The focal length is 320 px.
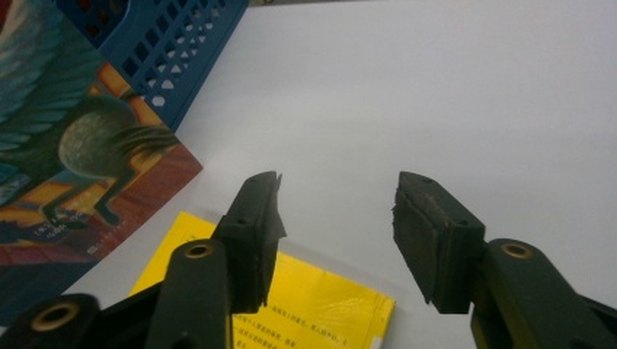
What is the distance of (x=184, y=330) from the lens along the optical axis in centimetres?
4.8

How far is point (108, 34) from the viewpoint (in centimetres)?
30.4

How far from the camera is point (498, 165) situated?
0.20 meters

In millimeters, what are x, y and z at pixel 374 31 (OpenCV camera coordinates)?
(64, -137, 300)

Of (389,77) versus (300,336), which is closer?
(300,336)

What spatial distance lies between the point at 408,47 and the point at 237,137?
169 millimetres

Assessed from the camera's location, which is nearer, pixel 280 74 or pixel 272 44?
pixel 280 74

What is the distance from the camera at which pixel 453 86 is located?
24.5 centimetres

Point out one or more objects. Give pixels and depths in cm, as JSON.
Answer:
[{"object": "yellow booklet", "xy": [320, 306], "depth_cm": 16.7}]

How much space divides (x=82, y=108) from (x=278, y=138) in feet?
0.43

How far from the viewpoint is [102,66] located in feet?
0.56

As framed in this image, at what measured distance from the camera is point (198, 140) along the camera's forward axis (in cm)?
27.5

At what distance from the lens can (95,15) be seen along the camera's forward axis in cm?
29.0

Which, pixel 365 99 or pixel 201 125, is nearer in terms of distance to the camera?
pixel 365 99

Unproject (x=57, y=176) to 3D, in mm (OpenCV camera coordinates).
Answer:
(-145, 1, 181)

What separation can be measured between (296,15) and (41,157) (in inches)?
10.72

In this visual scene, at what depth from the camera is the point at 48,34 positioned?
0.494ft

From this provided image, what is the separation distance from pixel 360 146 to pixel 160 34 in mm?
189
